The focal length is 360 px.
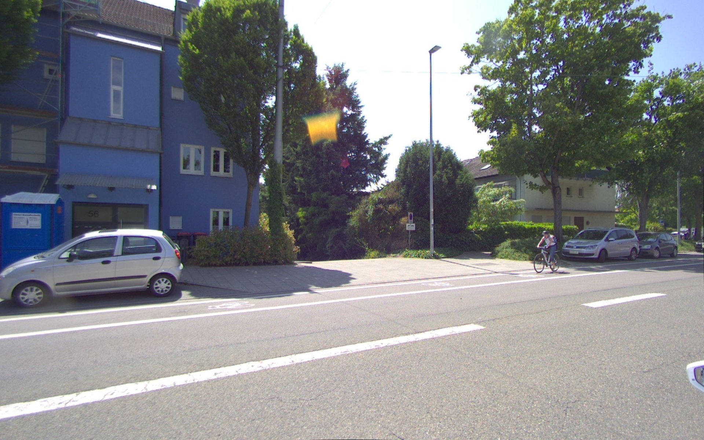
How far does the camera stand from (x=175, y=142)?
15.6m

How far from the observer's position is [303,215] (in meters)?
36.0

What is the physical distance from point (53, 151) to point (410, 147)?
16.7m

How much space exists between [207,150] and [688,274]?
18.3 m

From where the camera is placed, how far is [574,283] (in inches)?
361

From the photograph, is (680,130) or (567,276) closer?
(567,276)

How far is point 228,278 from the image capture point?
1048 cm

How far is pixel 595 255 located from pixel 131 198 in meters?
20.7

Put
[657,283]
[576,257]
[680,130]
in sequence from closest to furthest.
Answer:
[657,283], [576,257], [680,130]

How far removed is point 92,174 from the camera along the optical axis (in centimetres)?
1210

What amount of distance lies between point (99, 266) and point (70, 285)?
0.64 m

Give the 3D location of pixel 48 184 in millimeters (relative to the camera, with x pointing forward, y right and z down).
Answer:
(13583, -11500, -1384)

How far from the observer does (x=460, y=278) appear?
10960 millimetres

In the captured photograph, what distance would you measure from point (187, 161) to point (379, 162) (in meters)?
21.6

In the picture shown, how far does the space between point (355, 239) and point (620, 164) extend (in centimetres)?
1935

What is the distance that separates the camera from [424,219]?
2056 cm

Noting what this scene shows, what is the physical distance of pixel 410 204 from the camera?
2062 centimetres

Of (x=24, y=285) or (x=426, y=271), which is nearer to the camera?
(x=24, y=285)

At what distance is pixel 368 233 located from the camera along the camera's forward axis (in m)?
25.7

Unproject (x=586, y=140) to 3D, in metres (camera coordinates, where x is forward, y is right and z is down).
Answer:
(18.76, 12.04, -4.09)

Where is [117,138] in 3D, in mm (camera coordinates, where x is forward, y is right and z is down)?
(12830, -8437, -2891)

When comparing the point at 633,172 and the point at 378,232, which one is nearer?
the point at 378,232

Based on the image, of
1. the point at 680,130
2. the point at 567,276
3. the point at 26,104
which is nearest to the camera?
the point at 567,276
